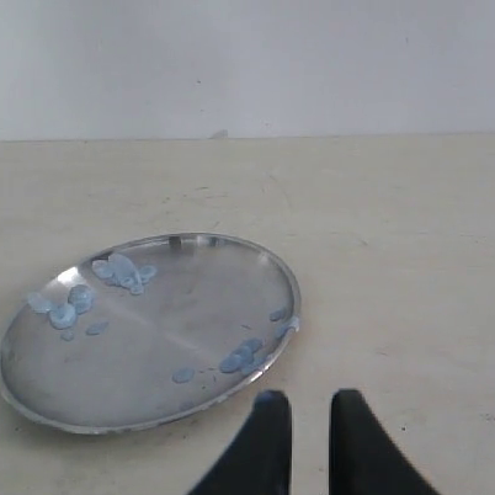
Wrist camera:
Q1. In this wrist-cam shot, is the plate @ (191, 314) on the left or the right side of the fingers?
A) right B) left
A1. B) left

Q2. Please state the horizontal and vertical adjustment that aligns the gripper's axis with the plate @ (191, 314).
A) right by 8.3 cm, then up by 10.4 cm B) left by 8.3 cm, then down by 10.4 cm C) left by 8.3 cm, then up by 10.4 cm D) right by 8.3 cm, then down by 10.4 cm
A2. B) left by 8.3 cm, then down by 10.4 cm

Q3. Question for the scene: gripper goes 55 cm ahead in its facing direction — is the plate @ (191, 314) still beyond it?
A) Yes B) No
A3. B) No

